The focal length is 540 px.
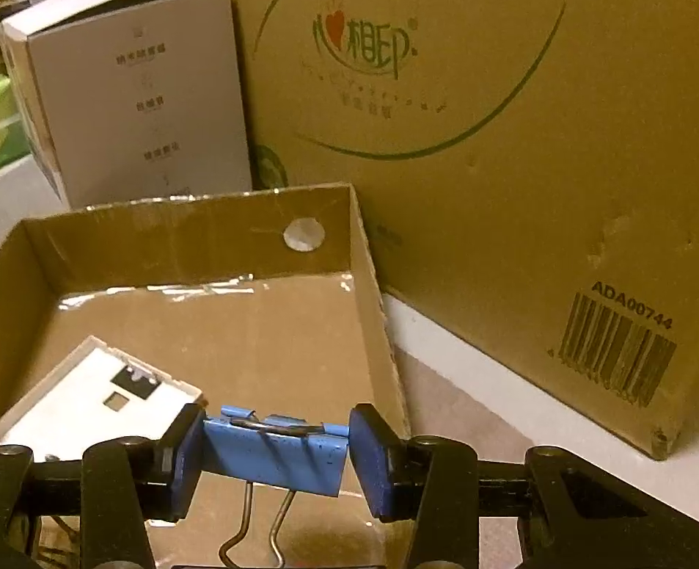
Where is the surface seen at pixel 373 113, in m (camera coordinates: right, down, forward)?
(0.014, -0.089, 0.277)

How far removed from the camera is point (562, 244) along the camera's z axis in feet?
0.754

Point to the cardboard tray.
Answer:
(367,291)

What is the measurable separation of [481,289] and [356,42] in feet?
0.463

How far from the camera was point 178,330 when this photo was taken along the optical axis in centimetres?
31.6

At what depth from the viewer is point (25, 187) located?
477mm

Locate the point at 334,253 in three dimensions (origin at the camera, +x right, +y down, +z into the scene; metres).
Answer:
(-0.009, -0.019, 0.345)

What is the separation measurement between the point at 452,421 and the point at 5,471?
227 mm

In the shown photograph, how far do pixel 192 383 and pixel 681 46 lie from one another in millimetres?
276

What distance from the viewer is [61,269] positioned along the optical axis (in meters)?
0.325

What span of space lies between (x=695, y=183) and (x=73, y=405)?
1.019 feet

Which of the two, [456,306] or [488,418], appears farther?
[456,306]

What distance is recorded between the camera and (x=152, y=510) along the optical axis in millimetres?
89

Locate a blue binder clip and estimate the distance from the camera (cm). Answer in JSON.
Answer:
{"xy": [272, 457], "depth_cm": 12.1}

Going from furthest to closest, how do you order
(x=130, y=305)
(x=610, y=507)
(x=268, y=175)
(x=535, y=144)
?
(x=268, y=175) > (x=130, y=305) > (x=535, y=144) > (x=610, y=507)

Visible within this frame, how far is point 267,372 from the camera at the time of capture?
29.2 centimetres

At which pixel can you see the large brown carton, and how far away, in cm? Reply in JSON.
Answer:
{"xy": [536, 70], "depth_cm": 19.8}

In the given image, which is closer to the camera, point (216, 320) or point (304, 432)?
point (304, 432)

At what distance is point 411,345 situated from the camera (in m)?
0.309

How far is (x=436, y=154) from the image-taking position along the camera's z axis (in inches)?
10.23

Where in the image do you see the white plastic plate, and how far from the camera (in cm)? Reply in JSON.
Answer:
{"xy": [89, 401], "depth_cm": 26.9}
